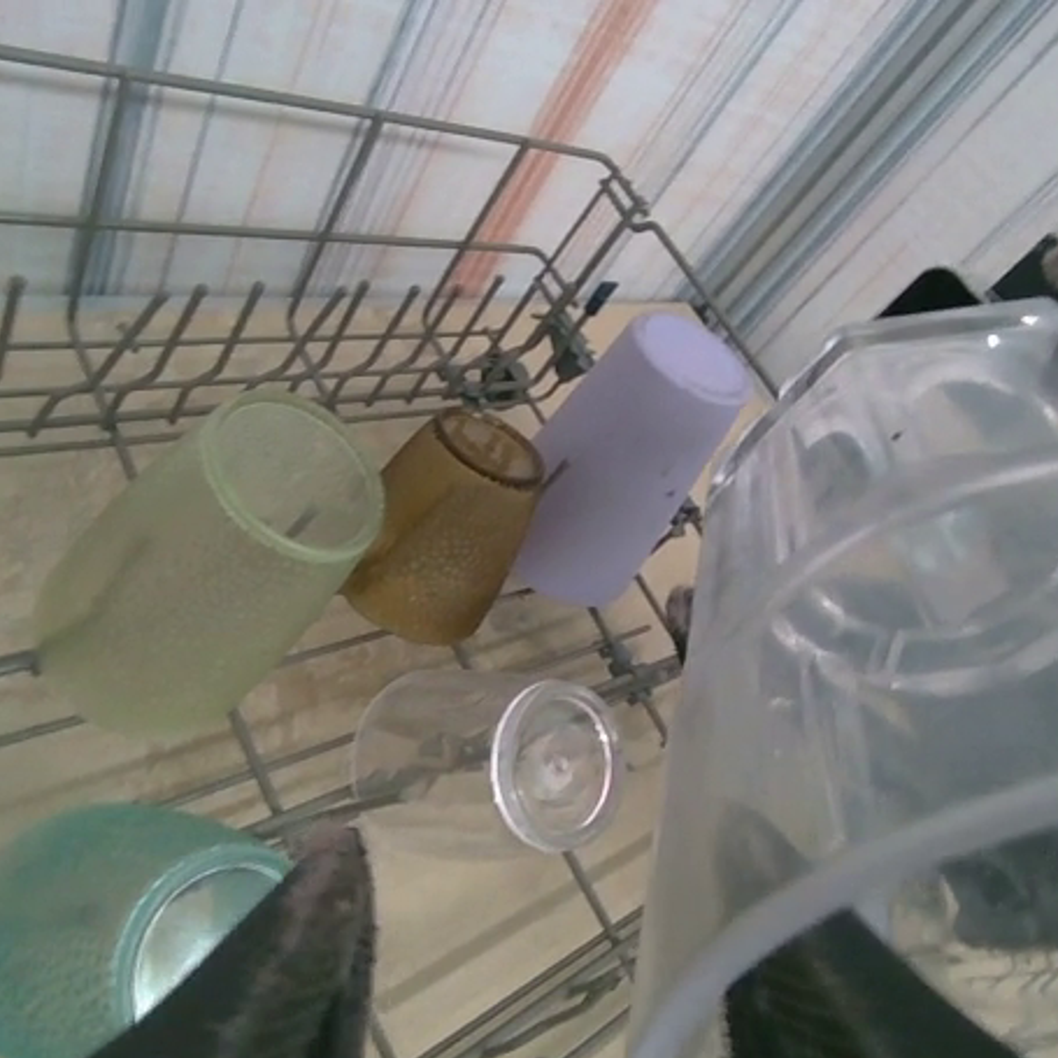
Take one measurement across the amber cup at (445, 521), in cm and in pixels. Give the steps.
Physical size ≈ 9.6 cm
Endpoints: (395, 633), (493, 417)
Size in pixels = √((493 - 395)² + (633 - 417)²) = 237 px
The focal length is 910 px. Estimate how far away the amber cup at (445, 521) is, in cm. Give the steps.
Distance from the camera = focal length · physical size / size in pixels = 910 · 9.6 / 237 = 36.9 cm
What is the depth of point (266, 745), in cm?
38.0
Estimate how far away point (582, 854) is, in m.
0.429
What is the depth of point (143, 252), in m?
0.490
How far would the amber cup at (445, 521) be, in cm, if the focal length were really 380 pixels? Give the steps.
Distance from the camera = focal length · physical size / size in pixels = 380 · 9.6 / 237 = 15.4 cm
